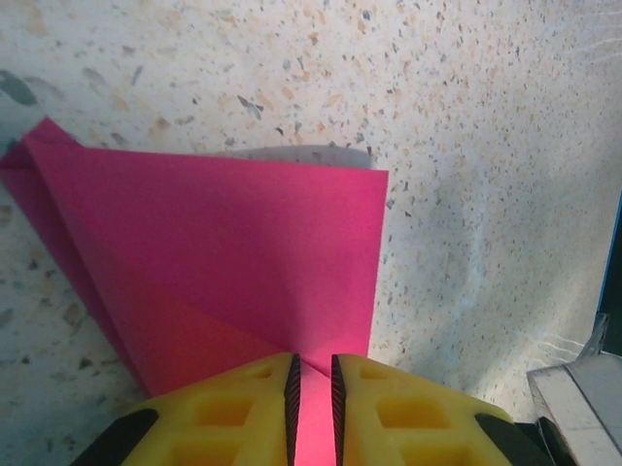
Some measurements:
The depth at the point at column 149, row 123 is 7 centimeters.
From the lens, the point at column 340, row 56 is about 10 centimeters away.
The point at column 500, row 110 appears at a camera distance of 17 centimeters.
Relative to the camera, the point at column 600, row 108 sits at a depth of 30 centimeters.
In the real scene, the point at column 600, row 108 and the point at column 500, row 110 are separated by 20 centimeters, point to point.
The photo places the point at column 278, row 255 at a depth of 9 centimeters.
